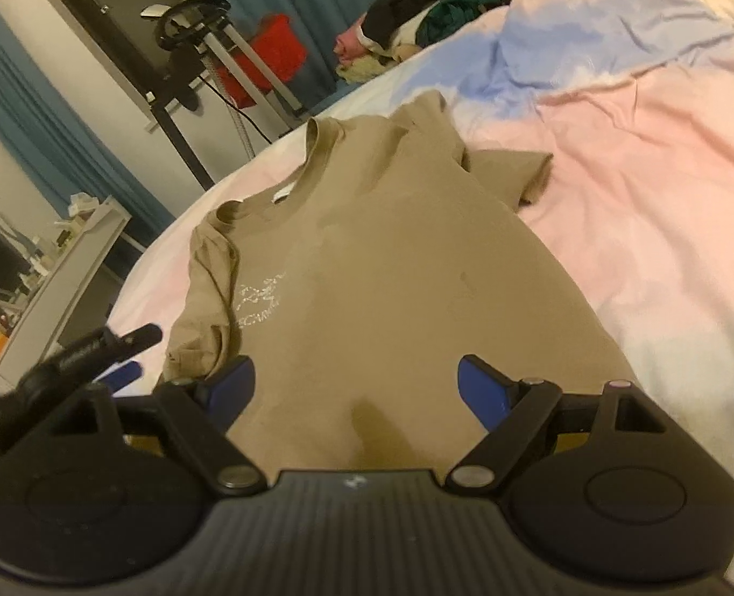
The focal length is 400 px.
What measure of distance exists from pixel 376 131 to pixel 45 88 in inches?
83.63

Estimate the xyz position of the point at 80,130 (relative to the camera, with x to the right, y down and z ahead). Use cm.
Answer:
(-149.7, -85.3, 157.4)

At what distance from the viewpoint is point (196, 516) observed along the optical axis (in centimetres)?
5.1

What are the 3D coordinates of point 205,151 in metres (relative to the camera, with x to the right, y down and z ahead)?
(-0.779, -0.697, 1.737)

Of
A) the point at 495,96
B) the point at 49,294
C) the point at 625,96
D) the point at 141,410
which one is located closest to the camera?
the point at 141,410

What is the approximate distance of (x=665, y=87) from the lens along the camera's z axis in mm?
230

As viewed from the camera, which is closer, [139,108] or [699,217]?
[699,217]

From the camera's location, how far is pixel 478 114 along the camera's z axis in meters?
0.356

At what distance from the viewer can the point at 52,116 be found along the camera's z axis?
4.734 ft

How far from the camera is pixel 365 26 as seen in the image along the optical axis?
1.010m

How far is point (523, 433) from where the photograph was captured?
71 millimetres

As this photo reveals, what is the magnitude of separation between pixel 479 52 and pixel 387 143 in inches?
7.61

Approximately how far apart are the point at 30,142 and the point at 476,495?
2464 mm

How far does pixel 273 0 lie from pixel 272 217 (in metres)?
1.280

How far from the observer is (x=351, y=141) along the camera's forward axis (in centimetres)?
41.8

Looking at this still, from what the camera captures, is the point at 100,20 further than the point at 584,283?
Yes

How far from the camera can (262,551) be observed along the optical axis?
0.152 ft

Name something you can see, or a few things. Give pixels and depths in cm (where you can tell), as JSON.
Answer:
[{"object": "red bag", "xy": [286, 45], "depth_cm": 104.4}, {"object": "tan T-shirt", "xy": [383, 277]}]
